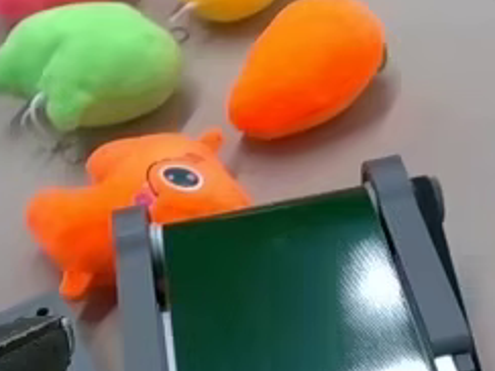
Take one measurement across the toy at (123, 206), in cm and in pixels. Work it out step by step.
Real size ≈ 8.4 cm
Opposite edges: (45, 252), (214, 153)
Apparent size = √((214 − 45)² + (252 − 153)²) = 196 px
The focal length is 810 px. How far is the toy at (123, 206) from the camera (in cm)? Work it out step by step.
Depth = focal length × real size ÷ apparent size = 810 × 8.4 ÷ 196 = 34.7 cm
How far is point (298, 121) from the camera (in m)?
0.39
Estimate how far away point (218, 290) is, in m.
0.27
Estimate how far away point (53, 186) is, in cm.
40.7
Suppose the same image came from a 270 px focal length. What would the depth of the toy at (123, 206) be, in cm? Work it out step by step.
Depth = focal length × real size ÷ apparent size = 270 × 8.4 ÷ 196 = 11.6 cm
